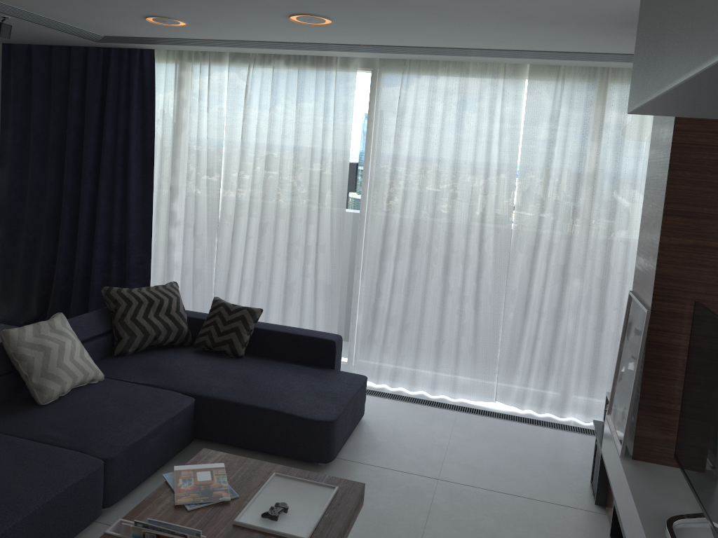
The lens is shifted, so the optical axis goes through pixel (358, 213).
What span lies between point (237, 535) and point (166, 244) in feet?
11.4

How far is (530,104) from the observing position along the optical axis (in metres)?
4.49

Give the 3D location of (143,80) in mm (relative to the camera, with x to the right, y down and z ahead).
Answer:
(-1845, -1144, 5300)

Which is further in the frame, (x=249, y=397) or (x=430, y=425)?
(x=430, y=425)

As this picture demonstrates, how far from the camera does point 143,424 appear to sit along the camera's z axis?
3251 mm

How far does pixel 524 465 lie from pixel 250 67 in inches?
140

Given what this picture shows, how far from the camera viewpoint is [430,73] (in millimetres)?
4626

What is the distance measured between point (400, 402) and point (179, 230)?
238 cm

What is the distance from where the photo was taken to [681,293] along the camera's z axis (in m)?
2.76

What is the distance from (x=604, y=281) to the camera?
14.4 feet

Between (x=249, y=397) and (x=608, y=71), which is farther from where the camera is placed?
(x=608, y=71)

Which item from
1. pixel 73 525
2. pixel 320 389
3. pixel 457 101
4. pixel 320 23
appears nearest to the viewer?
pixel 73 525

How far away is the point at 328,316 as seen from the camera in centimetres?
505

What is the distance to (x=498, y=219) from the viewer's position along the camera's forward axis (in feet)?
15.0

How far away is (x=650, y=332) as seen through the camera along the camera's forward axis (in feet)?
9.19

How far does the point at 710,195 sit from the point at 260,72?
351cm

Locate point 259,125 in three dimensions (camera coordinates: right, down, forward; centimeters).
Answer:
(-81, -72, 509)

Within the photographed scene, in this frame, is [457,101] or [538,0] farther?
[457,101]

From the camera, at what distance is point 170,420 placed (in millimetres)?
3382

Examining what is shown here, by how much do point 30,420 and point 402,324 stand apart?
8.55 ft

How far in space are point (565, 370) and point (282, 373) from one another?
2.06 m

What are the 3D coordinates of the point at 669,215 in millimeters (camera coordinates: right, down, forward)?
(1378, 7, 2750)

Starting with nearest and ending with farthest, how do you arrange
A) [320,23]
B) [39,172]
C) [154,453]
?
1. [154,453]
2. [320,23]
3. [39,172]
